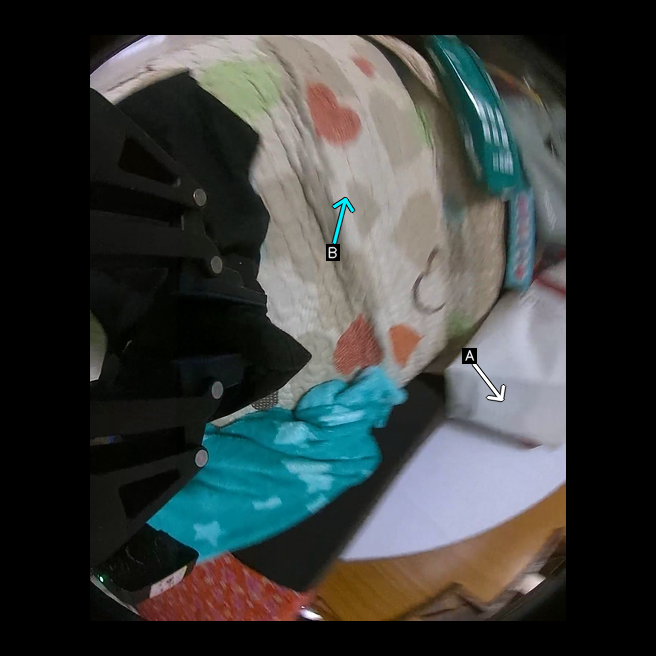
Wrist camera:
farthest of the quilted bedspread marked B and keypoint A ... keypoint A
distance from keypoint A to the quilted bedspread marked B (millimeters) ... 442
